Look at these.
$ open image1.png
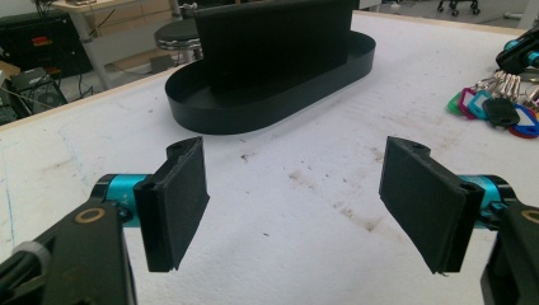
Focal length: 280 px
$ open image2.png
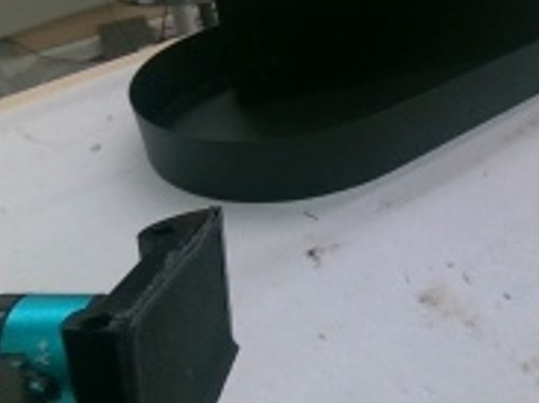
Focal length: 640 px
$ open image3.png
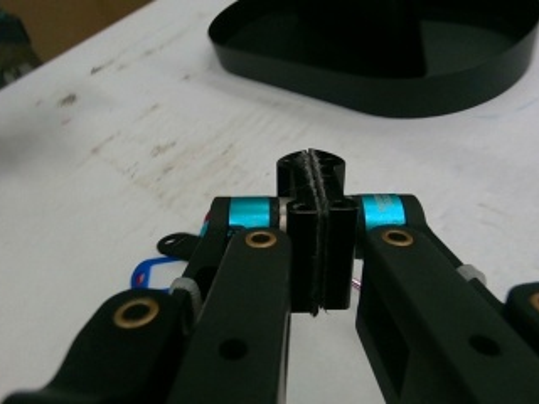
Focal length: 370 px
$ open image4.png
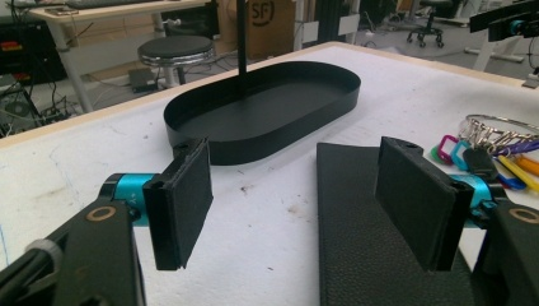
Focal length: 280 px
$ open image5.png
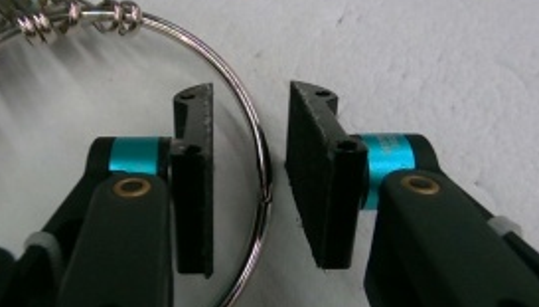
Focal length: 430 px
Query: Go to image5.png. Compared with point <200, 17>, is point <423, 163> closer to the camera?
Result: yes
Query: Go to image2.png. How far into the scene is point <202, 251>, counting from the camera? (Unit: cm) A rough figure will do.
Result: 10
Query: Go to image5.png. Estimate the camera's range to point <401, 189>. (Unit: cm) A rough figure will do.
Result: 7
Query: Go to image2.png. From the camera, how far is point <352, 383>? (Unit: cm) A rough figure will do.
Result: 19
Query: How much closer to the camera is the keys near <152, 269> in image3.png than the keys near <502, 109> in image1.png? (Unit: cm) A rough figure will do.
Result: 4
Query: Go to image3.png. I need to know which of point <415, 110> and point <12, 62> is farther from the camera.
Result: point <12, 62>
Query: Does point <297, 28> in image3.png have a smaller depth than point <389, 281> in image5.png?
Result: no
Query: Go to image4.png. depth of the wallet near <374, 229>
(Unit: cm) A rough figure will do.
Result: 21
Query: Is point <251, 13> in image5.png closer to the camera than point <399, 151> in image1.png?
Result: no
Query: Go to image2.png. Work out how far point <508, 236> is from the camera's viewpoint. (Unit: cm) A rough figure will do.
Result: 23
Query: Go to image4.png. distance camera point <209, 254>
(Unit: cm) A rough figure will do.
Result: 20
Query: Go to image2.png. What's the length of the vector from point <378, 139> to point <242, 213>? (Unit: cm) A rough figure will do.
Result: 7
